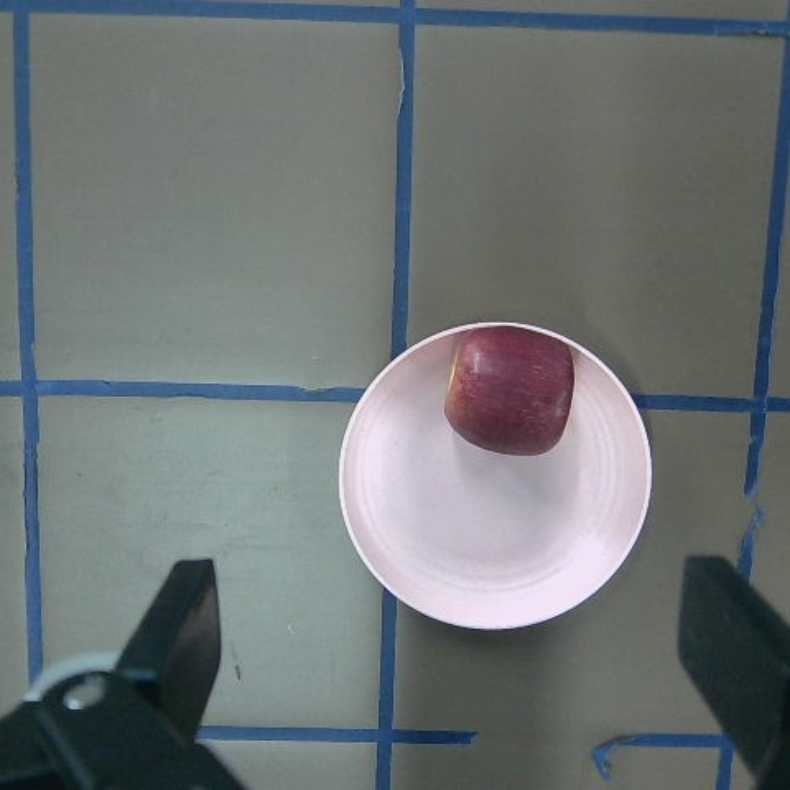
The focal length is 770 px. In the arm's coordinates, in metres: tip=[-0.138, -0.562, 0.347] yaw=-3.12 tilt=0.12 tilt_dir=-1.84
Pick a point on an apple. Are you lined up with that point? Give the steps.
Apple: at (507, 399)
Where the gripper would land: (404, 404)
Error right in the image ~ 0.055 m
Error up in the image ~ 0.010 m
Image right, in the arm's axes = (cos(yaw), sin(yaw)) = (cos(-3.12), sin(-3.12)) = (-1.000, -0.022)
Image up, in the arm's axes = (-sin(yaw), cos(yaw)) = (0.022, -1.000)
Move = error right * image right + error up * image up = 0.055 * (-1.000, -0.022) + 0.010 * (0.022, -1.000) = (-0.055, -0.011) m
Target = tip + move = (-0.138, -0.562) + (-0.055, -0.011) = (-0.193, -0.573) m
Length of the move = sqrt((-0.055)**2 + (-0.011)**2) = 0.056 m
Lined up (within 0.02 m)? 0.056 >= 0.02, so no
